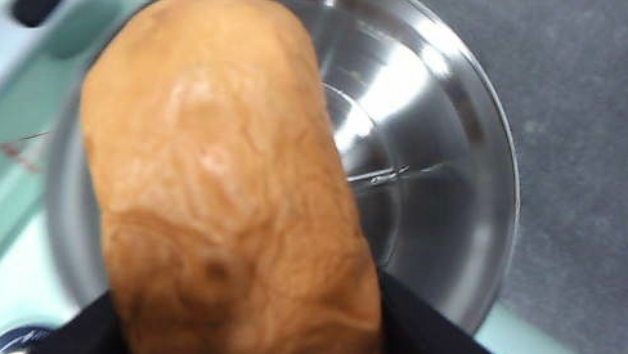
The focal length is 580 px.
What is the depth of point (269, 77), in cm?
10.1
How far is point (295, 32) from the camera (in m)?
0.11
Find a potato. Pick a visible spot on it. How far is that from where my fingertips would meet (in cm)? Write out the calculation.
Where the fingertips would meet: pixel (259, 290), depth: about 12.3 cm
Potato: pixel (225, 218), depth: about 9.3 cm
Forward = object depth - fingertip depth = 9.3 - 12.3 = -3.0 cm
Right of the fingertips: about -0.6 cm
Down from the fingertips: about -1.9 cm
Straight-line distance = sqrt(forward^2 + right^2 + down^2) = sqrt((-3.0)^2 + (-0.6)^2 + (-1.9)^2) = 3.6 cm
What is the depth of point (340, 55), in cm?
22.2
